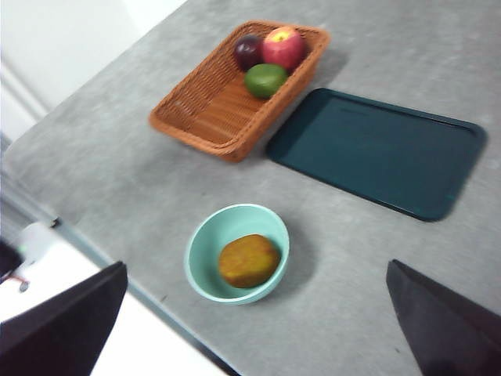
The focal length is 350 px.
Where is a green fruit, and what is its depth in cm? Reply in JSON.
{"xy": [267, 80], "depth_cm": 55.3}
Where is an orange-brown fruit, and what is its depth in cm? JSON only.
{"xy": [249, 261], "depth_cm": 39.5}
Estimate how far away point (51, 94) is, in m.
1.41
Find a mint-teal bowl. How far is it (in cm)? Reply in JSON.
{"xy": [200, 259], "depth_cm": 42.0}
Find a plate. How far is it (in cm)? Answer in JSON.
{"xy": [376, 150], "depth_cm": 48.7}
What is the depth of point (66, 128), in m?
0.72
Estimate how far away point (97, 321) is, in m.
0.10
